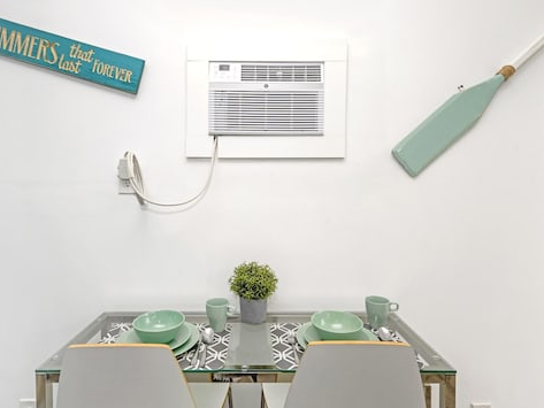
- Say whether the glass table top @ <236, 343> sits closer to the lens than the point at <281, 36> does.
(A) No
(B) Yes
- B
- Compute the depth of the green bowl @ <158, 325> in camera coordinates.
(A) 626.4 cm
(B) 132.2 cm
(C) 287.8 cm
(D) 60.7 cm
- B
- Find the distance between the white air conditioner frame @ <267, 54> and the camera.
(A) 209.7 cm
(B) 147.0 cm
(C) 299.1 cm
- B
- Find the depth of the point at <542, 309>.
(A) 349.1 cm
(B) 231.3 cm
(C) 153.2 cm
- C
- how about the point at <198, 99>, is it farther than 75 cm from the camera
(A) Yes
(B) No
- A
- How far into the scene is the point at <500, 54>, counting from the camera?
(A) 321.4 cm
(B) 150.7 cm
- B
